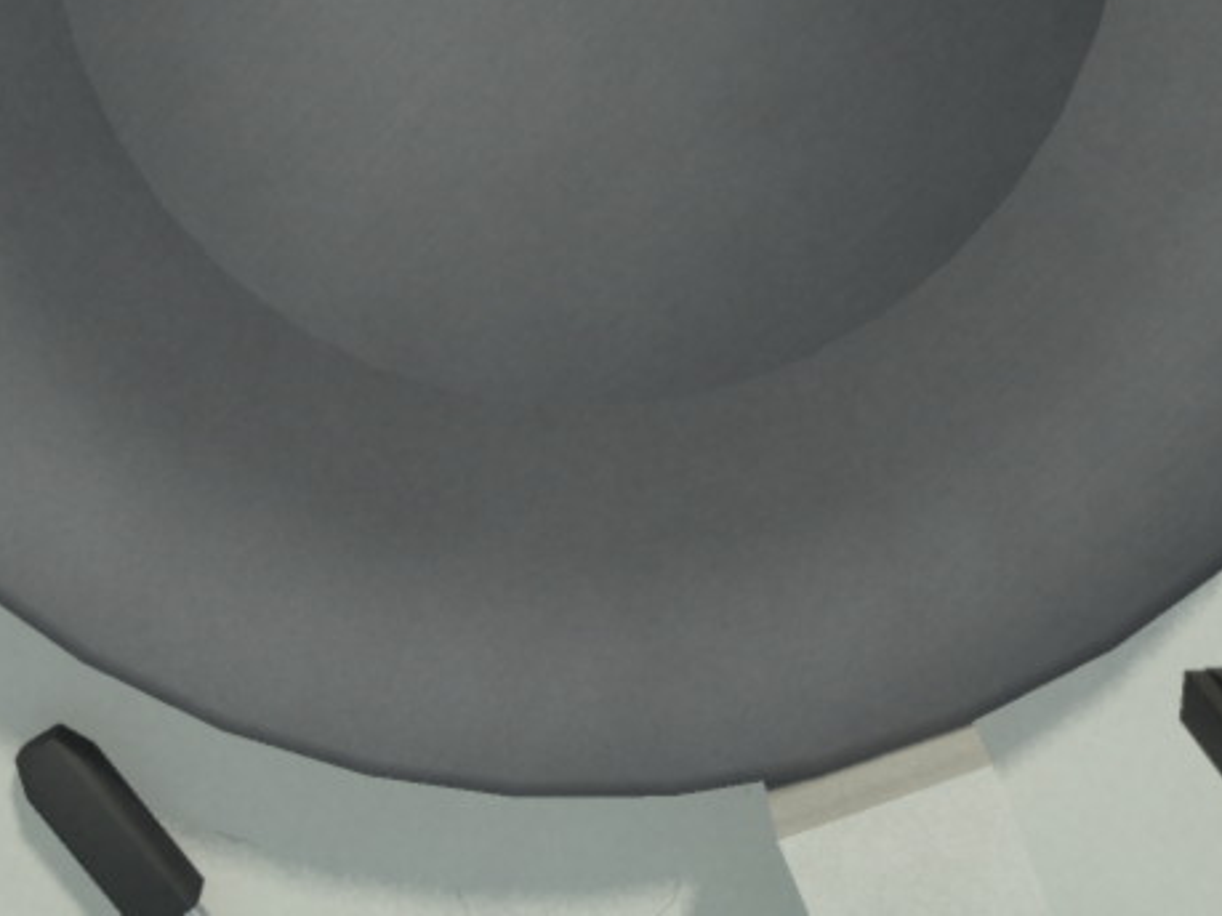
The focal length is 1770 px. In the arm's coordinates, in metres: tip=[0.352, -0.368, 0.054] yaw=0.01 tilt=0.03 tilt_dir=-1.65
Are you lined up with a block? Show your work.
Block: pixel (906, 834)
Where the gripper would land: (532, 291)
Error right in the picture ≈ 0.051 m
Error up in the picture ≈ -0.070 m
Picture right, in the arm's axes = (cos(yaw), sin(yaw)) = (cos(0.01), sin(0.01)) = (1.000, 0.010)
Picture up, in the arm's axes = (-sin(yaw), cos(yaw)) = (-0.010, 1.000)
Move = error right · picture right + error up · picture up = 0.051 · (1.000, 0.010) + (-0.070) · (-0.010, 1.000) = (0.052, -0.069) m
Goal = tip + move = (0.352, -0.368) + (0.052, -0.069) = (0.404, -0.437) m
Distance to move = √(0.052² + (-0.069)²) = 0.086 m
Lined up (within 0.02 m)? 0.086 ≥ 0.02, so no
